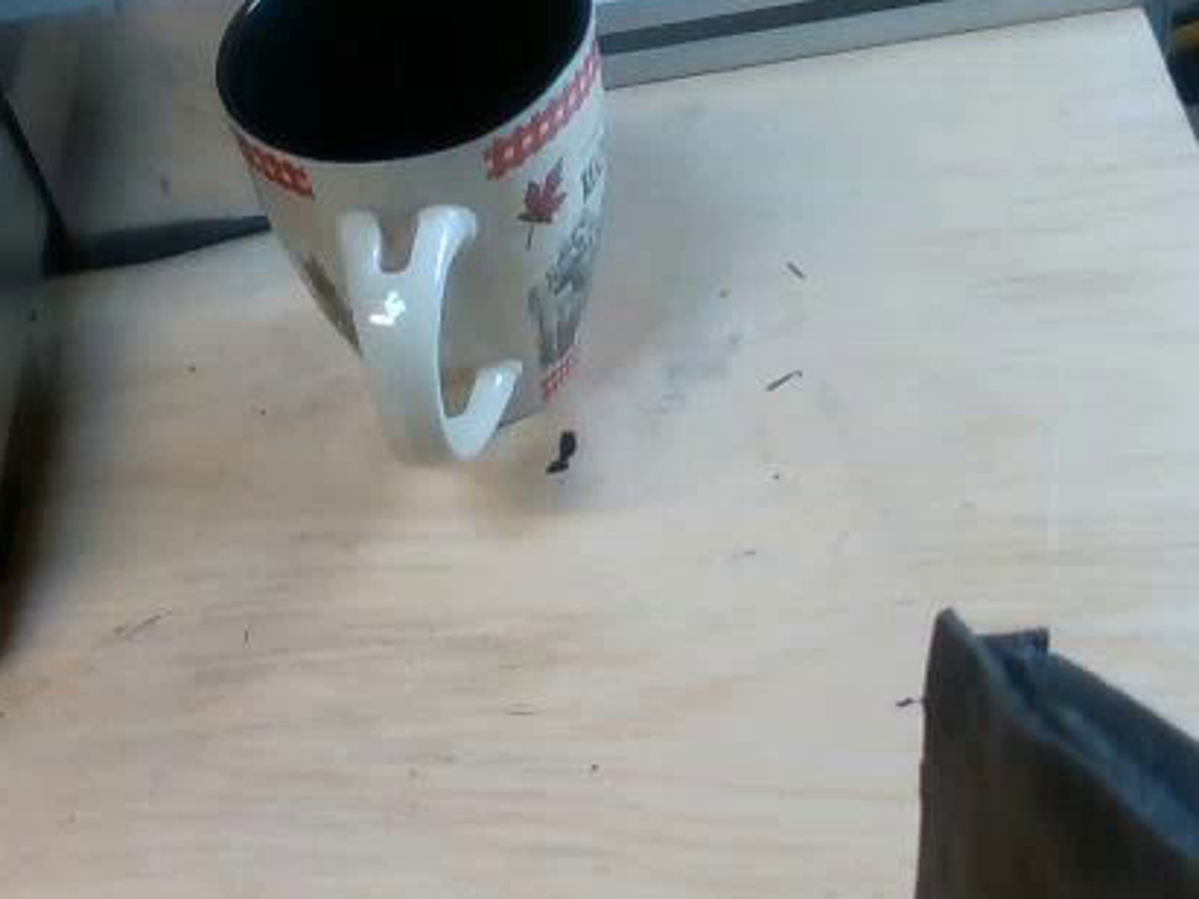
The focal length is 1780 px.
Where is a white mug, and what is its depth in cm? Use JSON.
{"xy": [433, 153], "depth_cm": 36.1}
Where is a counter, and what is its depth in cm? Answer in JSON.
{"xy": [768, 591], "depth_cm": 40.2}
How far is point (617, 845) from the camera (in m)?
0.366
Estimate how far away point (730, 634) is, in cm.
39.6
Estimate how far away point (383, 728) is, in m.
0.398
